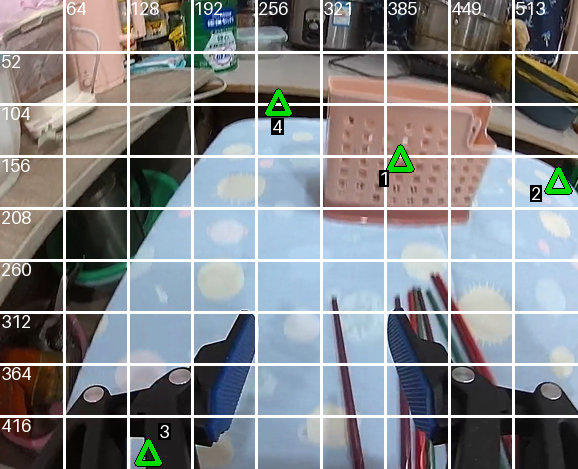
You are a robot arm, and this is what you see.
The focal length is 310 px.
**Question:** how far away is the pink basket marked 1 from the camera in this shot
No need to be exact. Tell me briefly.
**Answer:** It's about 282 mm away.

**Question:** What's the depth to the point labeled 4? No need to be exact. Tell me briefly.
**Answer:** 641 mm.

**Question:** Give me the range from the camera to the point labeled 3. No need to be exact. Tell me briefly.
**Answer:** 50 mm, roughly.

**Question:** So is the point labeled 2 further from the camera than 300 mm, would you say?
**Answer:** Yes

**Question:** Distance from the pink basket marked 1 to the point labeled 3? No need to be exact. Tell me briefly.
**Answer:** They're about 296 mm apart.

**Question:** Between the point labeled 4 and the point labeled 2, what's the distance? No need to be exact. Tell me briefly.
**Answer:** About 612 mm, straight-line.

